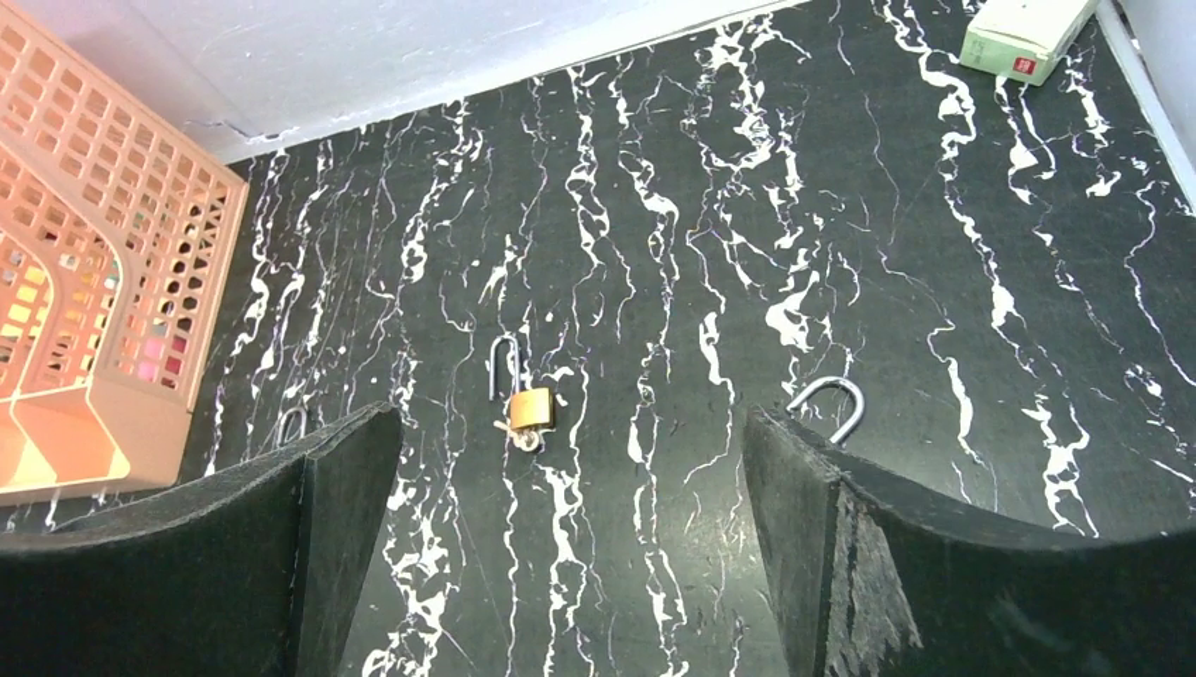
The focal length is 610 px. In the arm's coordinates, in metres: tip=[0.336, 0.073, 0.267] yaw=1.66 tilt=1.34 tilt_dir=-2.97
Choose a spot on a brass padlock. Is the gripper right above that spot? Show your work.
Brass padlock: pixel (529, 409)
Where the gripper would land: (721, 547)
Error right in the picture ≈ -0.123 m
Error up in the picture ≈ 0.096 m
Picture right, in the arm's axes = (cos(yaw), sin(yaw)) = (cos(1.66), sin(1.66)) = (-0.089, 0.996)
Picture up, in the arm's axes = (-sin(yaw), cos(yaw)) = (-0.996, -0.089)
Move = error right · picture right + error up · picture up = -0.123 · (-0.089, 0.996) + 0.096 · (-0.996, -0.089) = (-0.085, -0.131) m
Target = tip + move = (0.336, 0.073) + (-0.085, -0.131) = (0.251, -0.058) m
Length of the move = √((-0.085)² + (-0.131)²) = 0.156 m
Lined up (within 0.02 m)? 0.156 ≥ 0.02, so no
